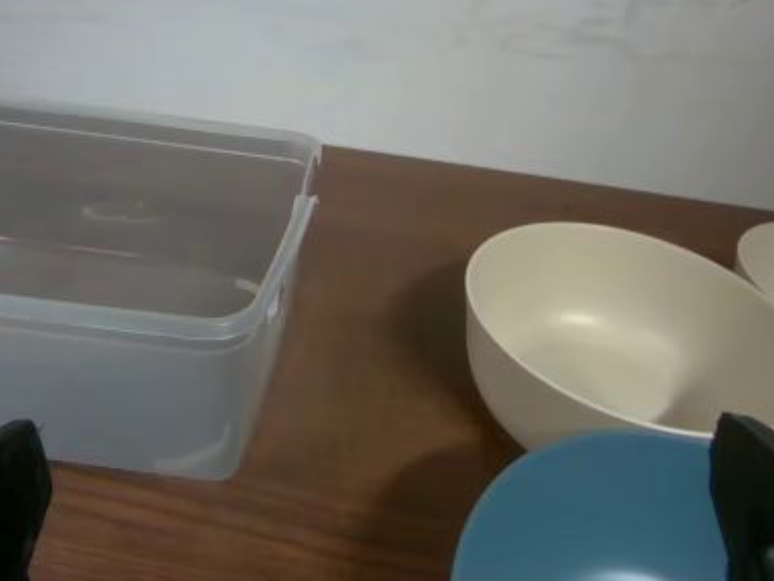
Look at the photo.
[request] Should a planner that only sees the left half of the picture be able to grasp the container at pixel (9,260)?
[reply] Yes.
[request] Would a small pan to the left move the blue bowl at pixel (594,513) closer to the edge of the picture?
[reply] Yes.
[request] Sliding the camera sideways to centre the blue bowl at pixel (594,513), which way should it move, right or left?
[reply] Right.
